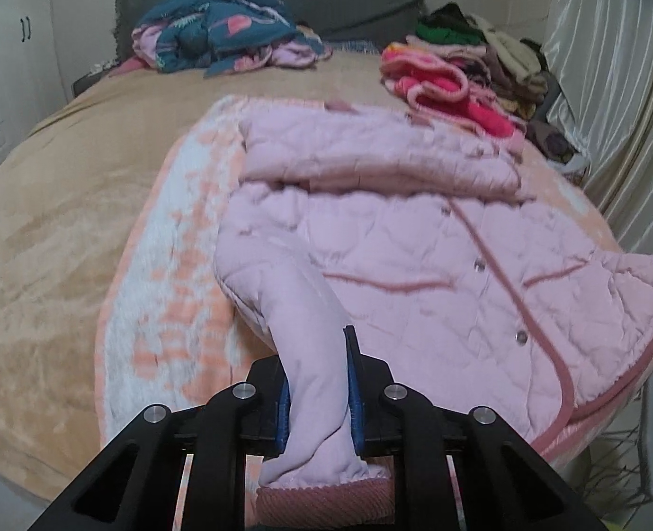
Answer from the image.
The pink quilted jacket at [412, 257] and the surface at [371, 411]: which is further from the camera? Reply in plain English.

The pink quilted jacket at [412, 257] is the farther one.

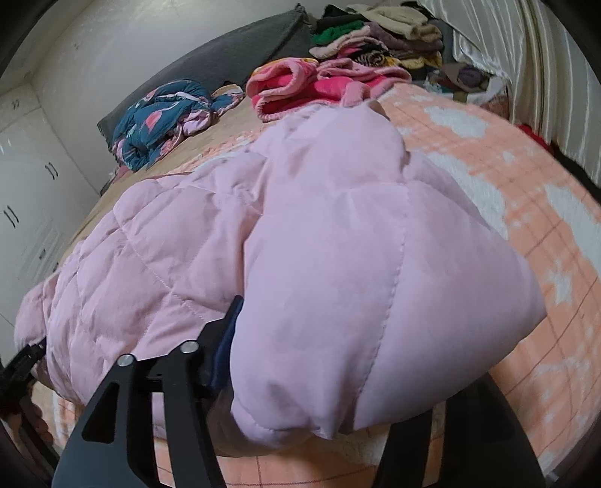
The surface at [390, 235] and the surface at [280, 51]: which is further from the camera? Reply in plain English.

The surface at [280, 51] is the farther one.

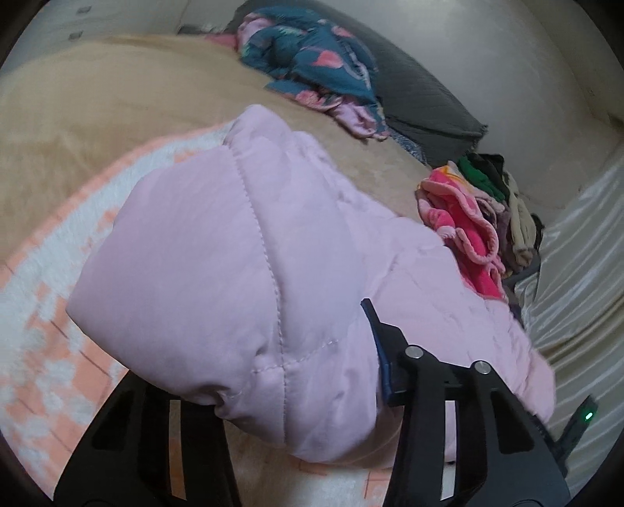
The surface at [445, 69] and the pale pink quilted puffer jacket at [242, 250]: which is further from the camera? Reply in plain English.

The surface at [445, 69] is the farther one.

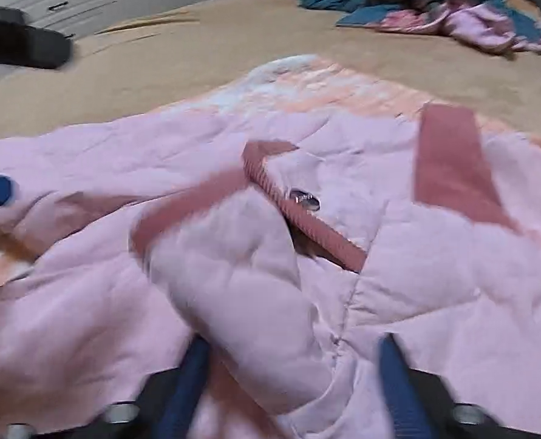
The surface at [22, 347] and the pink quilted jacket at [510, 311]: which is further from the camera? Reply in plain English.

The surface at [22, 347] is the farther one.

